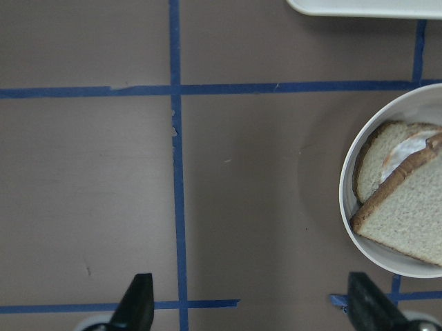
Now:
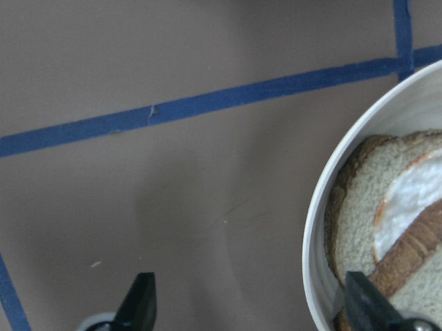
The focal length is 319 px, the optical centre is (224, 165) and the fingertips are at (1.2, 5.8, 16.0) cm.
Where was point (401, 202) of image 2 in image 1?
[399, 156]
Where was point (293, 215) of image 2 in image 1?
[337, 158]
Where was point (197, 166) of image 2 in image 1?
[292, 119]
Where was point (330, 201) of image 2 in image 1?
[361, 150]
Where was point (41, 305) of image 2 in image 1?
[193, 177]
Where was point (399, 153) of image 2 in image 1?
[403, 130]
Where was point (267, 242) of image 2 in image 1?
[319, 170]
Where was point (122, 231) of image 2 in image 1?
[245, 145]
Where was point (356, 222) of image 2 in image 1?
[372, 164]
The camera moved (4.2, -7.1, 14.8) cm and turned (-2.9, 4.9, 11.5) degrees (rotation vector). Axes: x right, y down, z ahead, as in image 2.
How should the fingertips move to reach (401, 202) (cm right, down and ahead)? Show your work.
In image 1: (399, 156)
Lens distortion: small
Without the rotation = (399, 156) rotated by (2.9, -4.9, -11.5) degrees = (359, 110)
Parallax in y = 110 − 202 = -92 px
Pixels from centre = 110 − 165 = -55 px
Depth = (focal length × move down − pixels from centre × move ahead) ÷ parallax = (319 × (-7.1) − (-55) × 14.8) ÷ (-92) = (-2264.9 − (-814)) ÷ (-92) = -1450.9 ÷ (-92) = 15.8 cm
Right of the camera = (x − centre x) × depth ÷ focal length = (401 − 224) × 15.8 ÷ 319 = 8.8 cm
Down from the camera = (y − centre y) × depth ÷ focal length = (202 − 165) × 15.8 ÷ 319 = 1.8 cm
From the fingertips = (right, down, depth) − fingertips = (8.8, 1.8, 15.8) − (1.2, 5.8, 16.0) = (7.6, -4.0, -0.2) cm
Between the fingers? no
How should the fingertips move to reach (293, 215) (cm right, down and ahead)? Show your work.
In image 1: (337, 158)
Lens distortion: small
Without the rotation = (337, 158) rotated by (2.9, -4.9, -11.5) degrees = (303, 123)
Parallax in y = 123 − 215 = -92 px
Pixels from centre = 123 − 165 = -42 px
Depth = (focal length × move down − pixels from centre × move ahead) ÷ parallax = (319 × (-7.1) − (-42) × 14.8) ÷ (-92) = (-2264.9 − (-621.6)) ÷ (-92) = -1643.3 ÷ (-92) = 17.9 cm
Right of the camera = (x − centre x) × depth ÷ focal length = (293 − 224) × 17.9 ÷ 319 = 3.9 cm
Down from the camera = (y − centre y) × depth ÷ focal length = (215 − 165) × 17.9 ÷ 319 = 2.8 cm
From the fingertips = (right, down, depth) − fingertips = (3.9, 2.8, 17.9) − (1.2, 5.8, 16.0) = (2.7, -3.0, 1.9) cm
Between the fingers? no
